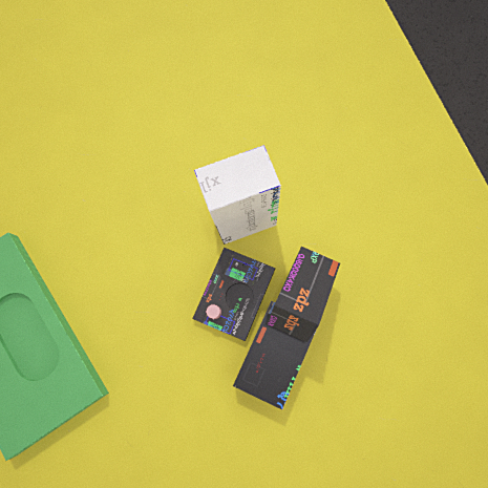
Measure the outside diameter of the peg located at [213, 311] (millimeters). 14
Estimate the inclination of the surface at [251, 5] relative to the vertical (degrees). 90
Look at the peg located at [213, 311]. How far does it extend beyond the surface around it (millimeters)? 14
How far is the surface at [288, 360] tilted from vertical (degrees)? 90
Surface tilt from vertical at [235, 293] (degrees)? 89
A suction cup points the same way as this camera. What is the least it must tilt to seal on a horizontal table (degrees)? 15
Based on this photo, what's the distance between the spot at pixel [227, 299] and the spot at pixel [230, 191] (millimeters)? 129
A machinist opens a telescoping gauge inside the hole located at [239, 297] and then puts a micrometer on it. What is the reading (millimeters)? 30
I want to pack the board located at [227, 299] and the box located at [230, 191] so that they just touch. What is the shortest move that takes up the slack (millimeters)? 5
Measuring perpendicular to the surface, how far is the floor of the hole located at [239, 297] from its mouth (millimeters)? 5
